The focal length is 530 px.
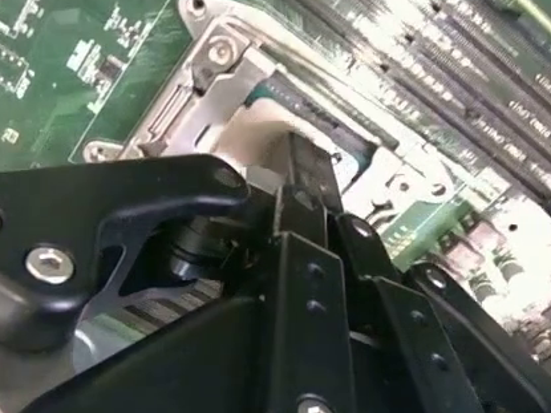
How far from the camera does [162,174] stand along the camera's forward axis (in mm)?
103

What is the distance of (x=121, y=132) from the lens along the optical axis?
0.536 ft

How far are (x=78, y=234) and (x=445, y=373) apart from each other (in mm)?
60

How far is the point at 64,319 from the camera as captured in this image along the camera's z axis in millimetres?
69

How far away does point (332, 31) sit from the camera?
14.7 centimetres

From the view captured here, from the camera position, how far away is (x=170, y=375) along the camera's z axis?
6.8 cm

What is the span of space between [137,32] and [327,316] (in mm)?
105

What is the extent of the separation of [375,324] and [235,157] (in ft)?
0.273

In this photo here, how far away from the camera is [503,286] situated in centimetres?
19.2

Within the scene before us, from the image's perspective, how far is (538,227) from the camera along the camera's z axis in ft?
0.600

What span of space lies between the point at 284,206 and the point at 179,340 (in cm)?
5.0

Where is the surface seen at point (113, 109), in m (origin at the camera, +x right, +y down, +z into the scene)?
(-0.050, -0.030, 0.160)

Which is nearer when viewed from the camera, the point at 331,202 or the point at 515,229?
the point at 331,202

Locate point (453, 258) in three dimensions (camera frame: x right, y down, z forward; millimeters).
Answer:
(61, 18, 181)

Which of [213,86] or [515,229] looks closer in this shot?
[213,86]

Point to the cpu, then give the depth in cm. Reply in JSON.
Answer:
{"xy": [282, 109], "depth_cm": 15.3}

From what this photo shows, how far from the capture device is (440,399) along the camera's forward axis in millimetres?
76

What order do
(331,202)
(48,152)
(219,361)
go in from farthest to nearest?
1. (48,152)
2. (331,202)
3. (219,361)
